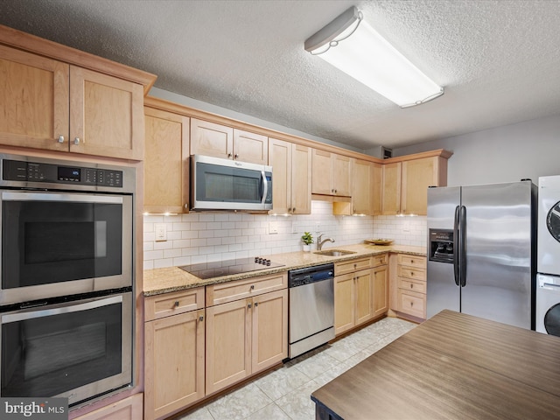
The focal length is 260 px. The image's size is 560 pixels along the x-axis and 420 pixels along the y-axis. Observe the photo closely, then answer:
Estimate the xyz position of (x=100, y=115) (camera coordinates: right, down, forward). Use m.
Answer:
(-1.06, -0.56, 1.56)

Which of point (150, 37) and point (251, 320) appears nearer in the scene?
point (150, 37)

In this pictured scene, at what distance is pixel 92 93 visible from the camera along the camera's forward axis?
1.54m

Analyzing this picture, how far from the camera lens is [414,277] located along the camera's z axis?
11.4 feet

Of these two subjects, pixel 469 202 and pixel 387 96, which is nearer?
pixel 387 96

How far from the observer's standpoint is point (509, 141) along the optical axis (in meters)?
3.23

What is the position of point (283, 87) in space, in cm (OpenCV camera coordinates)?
(3, -106, 228)

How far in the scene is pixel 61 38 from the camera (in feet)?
5.43

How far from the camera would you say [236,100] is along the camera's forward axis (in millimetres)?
2551

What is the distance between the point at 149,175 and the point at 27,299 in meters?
1.04

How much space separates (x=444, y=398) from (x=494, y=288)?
8.57 feet

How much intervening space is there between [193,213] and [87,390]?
1431 mm

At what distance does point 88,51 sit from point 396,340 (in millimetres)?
2555

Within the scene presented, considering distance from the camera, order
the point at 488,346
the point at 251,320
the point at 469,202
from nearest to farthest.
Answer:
the point at 488,346
the point at 251,320
the point at 469,202

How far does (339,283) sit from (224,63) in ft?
7.99

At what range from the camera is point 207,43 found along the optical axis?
67.4 inches

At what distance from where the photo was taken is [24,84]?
1354 millimetres

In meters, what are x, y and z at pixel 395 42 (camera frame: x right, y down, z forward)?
(0.75, -1.08, 1.70)

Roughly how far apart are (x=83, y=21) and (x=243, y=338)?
7.83 feet

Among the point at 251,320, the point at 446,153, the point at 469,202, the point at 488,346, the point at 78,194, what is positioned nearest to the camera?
the point at 488,346

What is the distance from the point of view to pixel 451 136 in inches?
145

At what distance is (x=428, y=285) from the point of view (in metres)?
3.25

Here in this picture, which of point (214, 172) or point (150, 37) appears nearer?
point (150, 37)
